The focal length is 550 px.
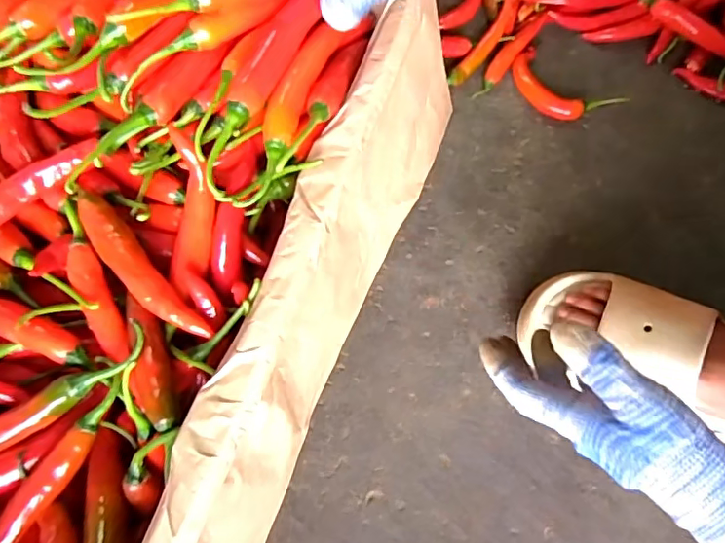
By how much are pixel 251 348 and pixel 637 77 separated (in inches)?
20.60

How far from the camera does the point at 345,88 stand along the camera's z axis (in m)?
0.32

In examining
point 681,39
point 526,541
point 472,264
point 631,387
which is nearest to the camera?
point 631,387

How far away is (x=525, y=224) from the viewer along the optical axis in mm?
516

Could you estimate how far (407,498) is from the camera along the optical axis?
1.442 feet

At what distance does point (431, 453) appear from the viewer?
0.45m

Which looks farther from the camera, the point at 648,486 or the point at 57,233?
the point at 57,233

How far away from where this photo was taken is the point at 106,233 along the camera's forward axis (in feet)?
0.97

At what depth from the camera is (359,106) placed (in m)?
0.31

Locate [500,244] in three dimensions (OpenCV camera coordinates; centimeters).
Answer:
(12.8, -2.5, 50.8)

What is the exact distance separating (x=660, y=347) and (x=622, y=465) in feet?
0.54

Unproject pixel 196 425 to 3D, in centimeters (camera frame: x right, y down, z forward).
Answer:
(-7.7, 7.2, 25.4)

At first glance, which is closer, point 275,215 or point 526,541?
point 275,215

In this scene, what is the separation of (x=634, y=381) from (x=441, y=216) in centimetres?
28.5

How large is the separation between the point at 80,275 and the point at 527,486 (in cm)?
36.5

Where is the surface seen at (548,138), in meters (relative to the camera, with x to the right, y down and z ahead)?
(0.187, -0.134, 0.551)

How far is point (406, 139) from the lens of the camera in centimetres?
39.0

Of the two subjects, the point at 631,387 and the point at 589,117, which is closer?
the point at 631,387

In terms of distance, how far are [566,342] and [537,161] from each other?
30.6cm

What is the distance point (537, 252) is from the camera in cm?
50.7

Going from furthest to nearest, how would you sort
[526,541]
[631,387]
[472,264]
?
[472,264] > [526,541] > [631,387]

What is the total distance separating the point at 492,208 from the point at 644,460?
0.30m

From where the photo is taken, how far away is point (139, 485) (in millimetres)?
279
